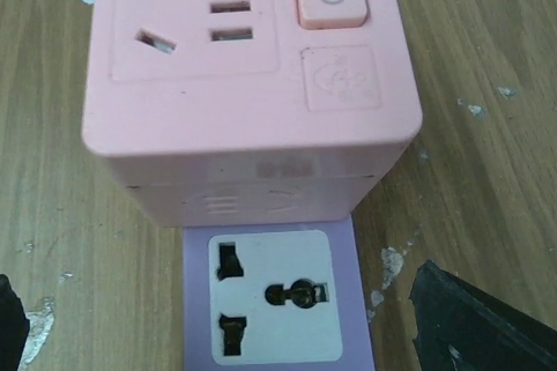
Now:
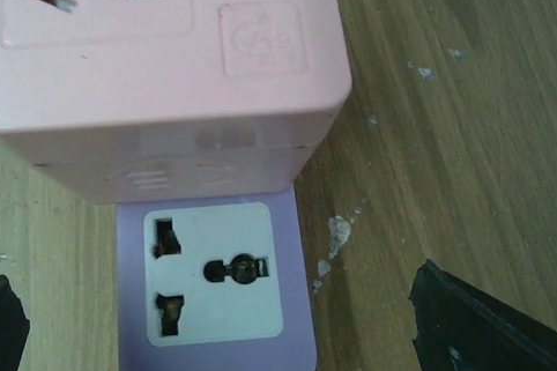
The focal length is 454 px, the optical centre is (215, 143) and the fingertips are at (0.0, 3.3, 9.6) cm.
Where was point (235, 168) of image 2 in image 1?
[302, 195]
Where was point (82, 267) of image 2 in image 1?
[143, 288]
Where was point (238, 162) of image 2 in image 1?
[307, 190]
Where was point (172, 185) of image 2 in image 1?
[240, 210]
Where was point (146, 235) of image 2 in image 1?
[211, 258]
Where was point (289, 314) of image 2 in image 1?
[348, 340]
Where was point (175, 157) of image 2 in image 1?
[251, 184]
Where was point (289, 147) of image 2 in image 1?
[358, 176]
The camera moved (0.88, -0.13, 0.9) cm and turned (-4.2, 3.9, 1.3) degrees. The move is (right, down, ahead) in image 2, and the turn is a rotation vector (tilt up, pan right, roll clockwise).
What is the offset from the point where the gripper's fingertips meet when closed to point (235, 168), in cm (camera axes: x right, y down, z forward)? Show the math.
Same point in image 1: (302, 195)
Lens distortion: small
With the camera's turn undone = (302, 195) rotated by (4.2, -3.9, -1.3) degrees = (271, 160)
Shift in x = 271 − 235 = 36 px
Pixels from centre = 271 − 215 = 56 px
Depth = (focal length × move right − pixels from centre × move ahead) / shift = (454 × 0.88 − 56 × 0.9) / 36 = (399.52 − 50.4) / 36 = 349.12 / 36 = 9.7 cm
Right of the camera = (x − centre x) × depth / focal length = (235 − 215) × 9.7 / 454 = 0.4 cm
Down from the camera = (y − centre y) × depth / focal length = (168 − 143) × 9.7 / 454 = 0.5 cm
Offset = (right, down, depth) − fingertips = (0.4, 0.5, 9.7) − (0.0, 3.3, 9.6) = (0.4, -2.8, 0.1) cm
Is that point where the fingertips would close? no
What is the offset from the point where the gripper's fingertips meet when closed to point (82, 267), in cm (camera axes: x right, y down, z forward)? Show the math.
Same point in image 1: (143, 288)
Lens distortion: small
With the camera's turn undone = (143, 288) rotated by (4.2, -3.9, -1.3) degrees = (116, 256)
Shift in x = 116 − 82 = 34 px
Pixels from centre = 116 − 215 = -99 px
Depth = (focal length × move right − pixels from centre × move ahead) / shift = (454 × 0.88 − (-99) × 0.9) / 34 = (399.52 − (-89.1)) / 34 = 488.62 / 34 = 14.4 cm
Right of the camera = (x − centre x) × depth / focal length = (82 − 215) × 14.4 / 454 = -4.2 cm
Down from the camera = (y − centre y) × depth / focal length = (267 − 143) × 14.4 / 454 = 3.9 cm
Offset = (right, down, depth) − fingertips = (-4.2, 3.9, 14.4) − (0.0, 3.3, 9.6) = (-4.2, 0.6, 4.8) cm
Is that point where the fingertips would close? no
